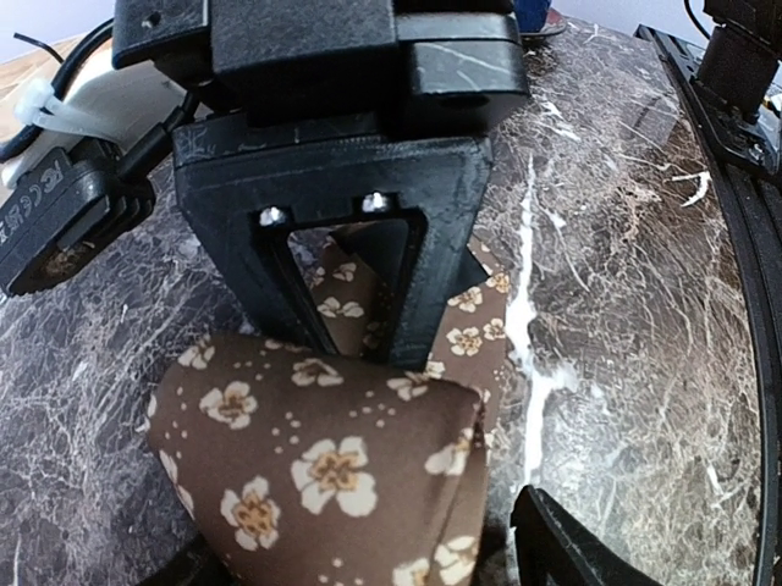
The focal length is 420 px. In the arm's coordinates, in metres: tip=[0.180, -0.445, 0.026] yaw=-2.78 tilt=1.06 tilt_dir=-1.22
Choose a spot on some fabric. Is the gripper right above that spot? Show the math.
Fabric: pixel (319, 469)
Where the gripper would land: (390, 516)
Offset right in the image ≈ -0.011 m
Offset up in the image ≈ 0.002 m
Image right, in the arm's axes = (cos(yaw), sin(yaw)) = (cos(-2.78), sin(-2.78)) = (-0.935, -0.354)
Image up, in the arm's axes = (-sin(yaw), cos(yaw)) = (0.354, -0.935)
Move = offset right * image right + offset up * image up = -0.011 * (-0.935, -0.354) + 0.002 * (0.354, -0.935) = (0.011, 0.002) m
Goal = tip + move = (0.180, -0.445) + (0.011, 0.002) = (0.191, -0.443) m
Length of the move = sqrt(0.011^2 + 0.002^2) = 0.011 m
Lined up (within 0.02 m)? 0.011 < 0.02, so yes
